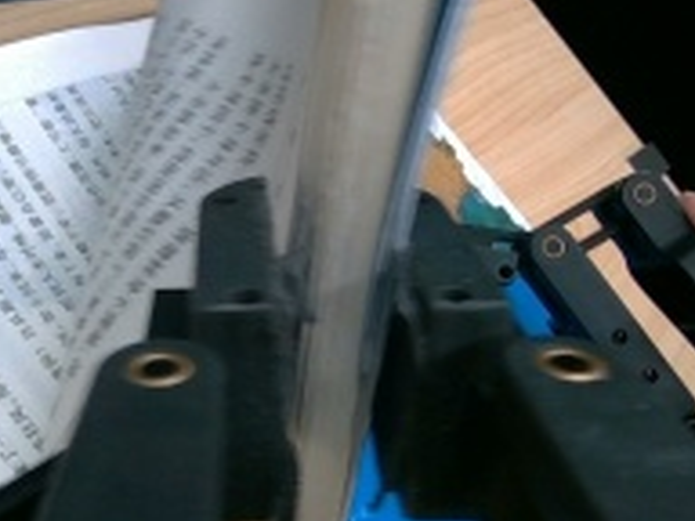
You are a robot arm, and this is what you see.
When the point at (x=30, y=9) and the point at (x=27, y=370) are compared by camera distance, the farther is the point at (x=30, y=9).
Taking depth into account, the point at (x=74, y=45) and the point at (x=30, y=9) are 35 mm apart.
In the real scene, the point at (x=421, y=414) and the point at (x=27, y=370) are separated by 110 mm, point to point.
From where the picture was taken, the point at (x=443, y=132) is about 358 mm away.
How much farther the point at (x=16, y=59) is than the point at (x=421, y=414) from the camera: 116 mm.
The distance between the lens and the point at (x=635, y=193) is 204 mm.
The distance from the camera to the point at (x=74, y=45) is 217 mm.
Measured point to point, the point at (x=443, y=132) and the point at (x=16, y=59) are 204 mm apart.
